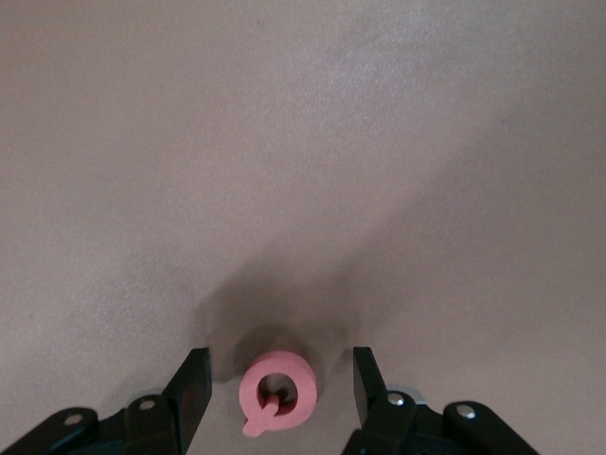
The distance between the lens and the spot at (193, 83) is 148 millimeters.
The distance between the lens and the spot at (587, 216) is 154 millimeters.
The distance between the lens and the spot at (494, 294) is 157 millimeters.
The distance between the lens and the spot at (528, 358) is 160 millimeters.
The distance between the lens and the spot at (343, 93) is 149 millimeters.
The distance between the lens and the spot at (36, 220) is 154 millimeters.
